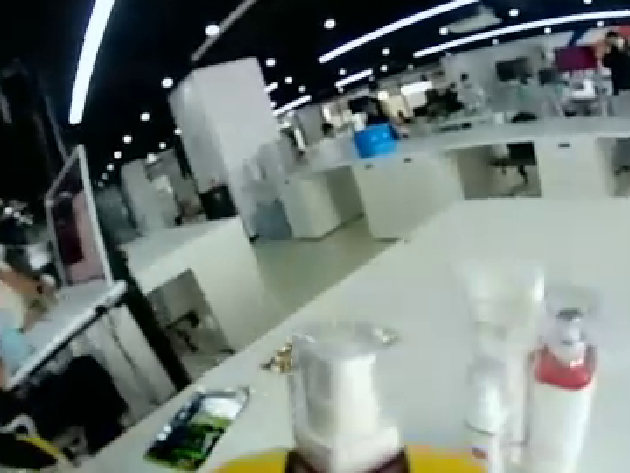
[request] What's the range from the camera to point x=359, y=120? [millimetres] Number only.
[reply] 5026
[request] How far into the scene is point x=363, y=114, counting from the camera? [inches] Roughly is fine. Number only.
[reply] 197
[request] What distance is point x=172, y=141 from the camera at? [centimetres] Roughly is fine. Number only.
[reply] 541
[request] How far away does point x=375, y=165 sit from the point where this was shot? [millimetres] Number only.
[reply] 2832
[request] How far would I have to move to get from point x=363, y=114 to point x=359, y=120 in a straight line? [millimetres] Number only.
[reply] 92
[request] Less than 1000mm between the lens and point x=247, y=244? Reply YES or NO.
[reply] NO.
